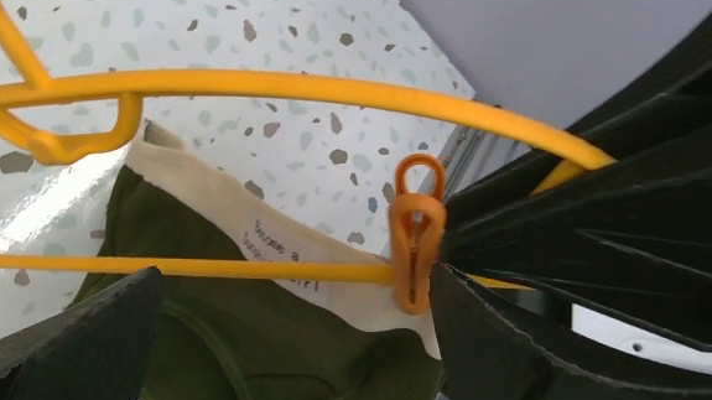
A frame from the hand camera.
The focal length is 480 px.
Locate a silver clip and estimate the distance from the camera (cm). Not found
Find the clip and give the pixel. column 415, row 233
